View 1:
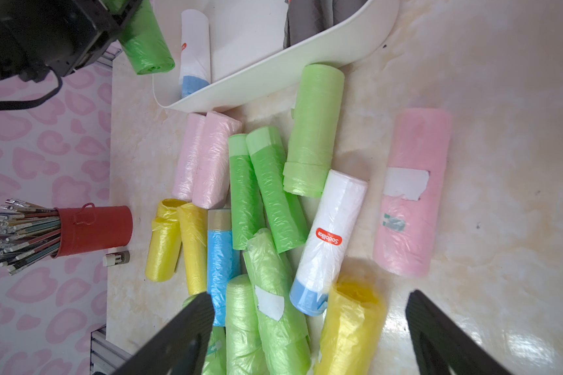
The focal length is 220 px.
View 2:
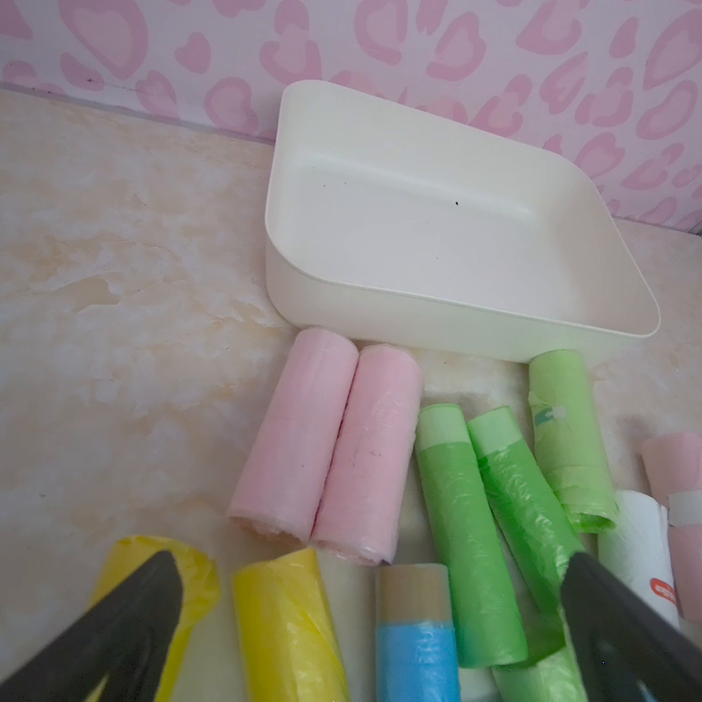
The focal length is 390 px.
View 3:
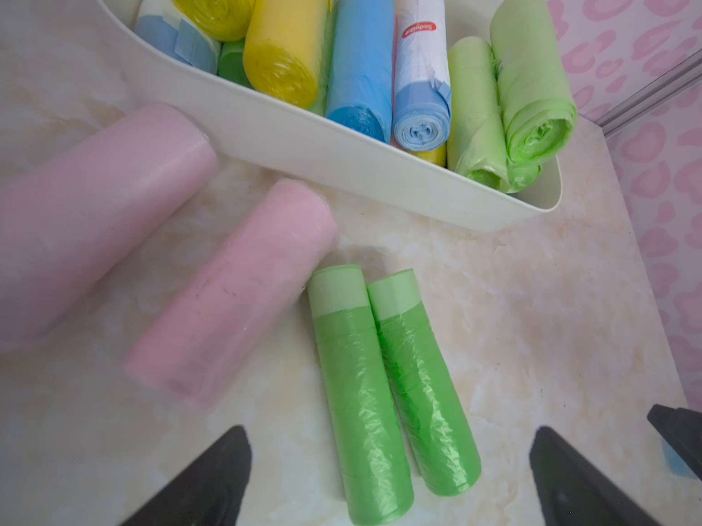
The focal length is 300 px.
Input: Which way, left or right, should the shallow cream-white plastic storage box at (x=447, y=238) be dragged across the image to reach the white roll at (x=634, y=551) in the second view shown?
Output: right
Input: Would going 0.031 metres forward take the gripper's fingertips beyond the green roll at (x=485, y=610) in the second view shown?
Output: no
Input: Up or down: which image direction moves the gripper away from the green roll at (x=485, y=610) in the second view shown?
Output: up
